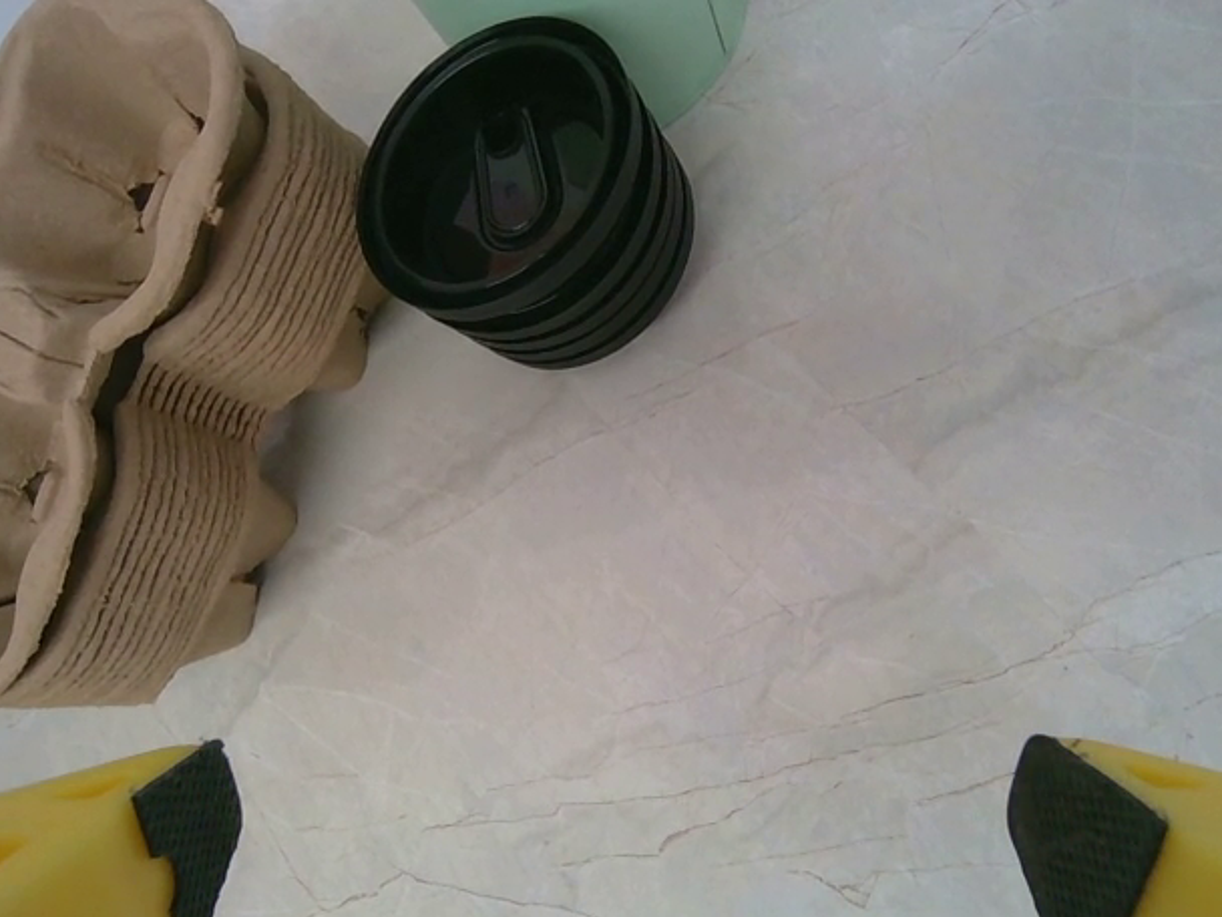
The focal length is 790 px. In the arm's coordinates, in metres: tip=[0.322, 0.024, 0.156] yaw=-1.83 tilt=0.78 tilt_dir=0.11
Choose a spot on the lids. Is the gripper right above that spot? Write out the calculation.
Lids: at (523, 192)
Where the gripper would land: (793, 731)
Offset right in the image ≈ -0.061 m
Offset up in the image ≈ 0.155 m
Image right, in the arm's axes = (cos(yaw), sin(yaw)) = (cos(-1.83), sin(-1.83)) = (-0.256, -0.967)
Image up, in the arm's axes = (-sin(yaw), cos(yaw)) = (0.967, -0.256)
Move = offset right * image right + offset up * image up = -0.061 * (-0.256, -0.967) + 0.155 * (0.967, -0.256) = (0.166, 0.019) m
Target = tip + move = (0.322, 0.024) + (0.166, 0.019) = (0.488, 0.043) m
Length of the move = sqrt(0.166^2 + 0.019^2) = 0.167 m
Lined up (within 0.02 m)? 0.167 >= 0.02, so no
